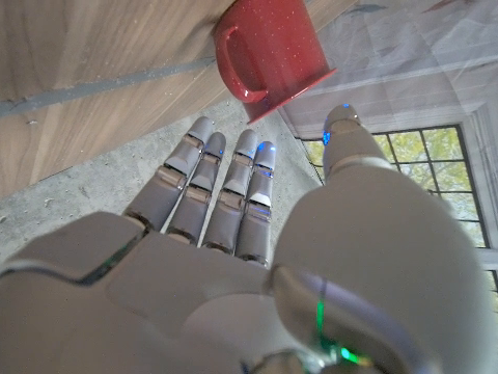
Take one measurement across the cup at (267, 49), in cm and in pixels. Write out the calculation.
Physical size ≈ 7.5 cm
Edge pixels: (220, 73), (312, 27)
Size in pixels = sqrt((312 - 220)^2 + (73 - 27)^2) = 103 px
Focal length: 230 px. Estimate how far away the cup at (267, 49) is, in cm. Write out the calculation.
Depth = focal length * physical size / size in pixels = 230 * 7.5 / 103 = 16.7 cm
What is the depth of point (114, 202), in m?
0.373
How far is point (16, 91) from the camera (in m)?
0.126
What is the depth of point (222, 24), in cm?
17.8
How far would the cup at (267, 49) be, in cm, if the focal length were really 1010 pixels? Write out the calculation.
Depth = focal length * physical size / size in pixels = 1010 * 7.5 / 103 = 73.5 cm
